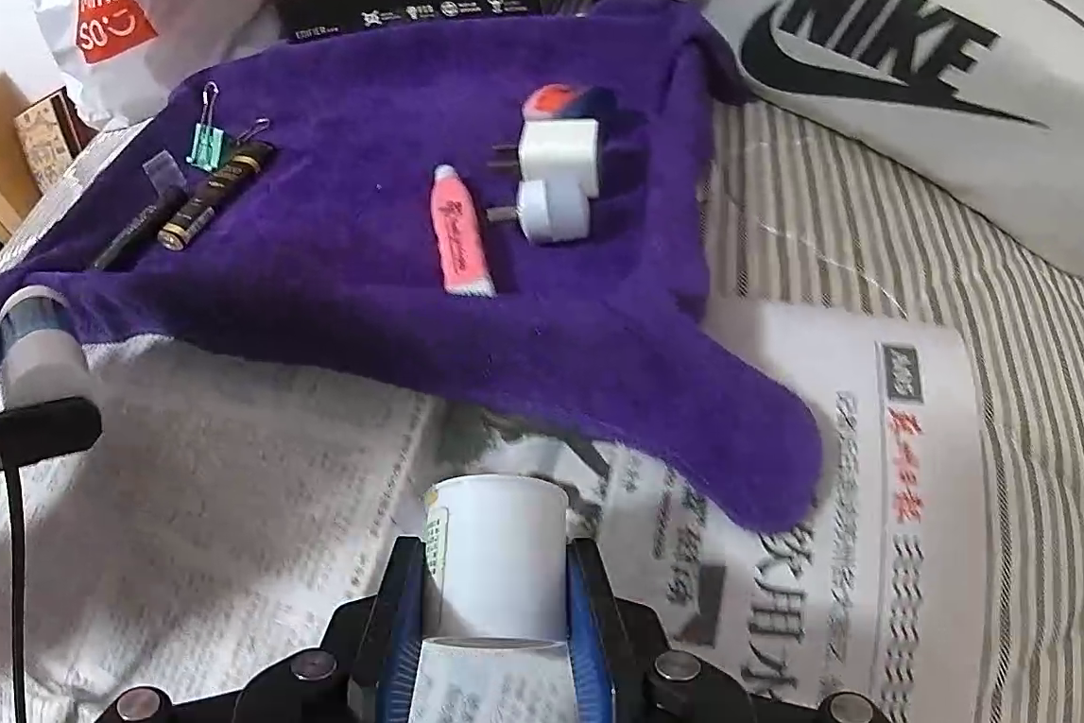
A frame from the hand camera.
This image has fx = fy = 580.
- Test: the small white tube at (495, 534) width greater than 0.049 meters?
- nope
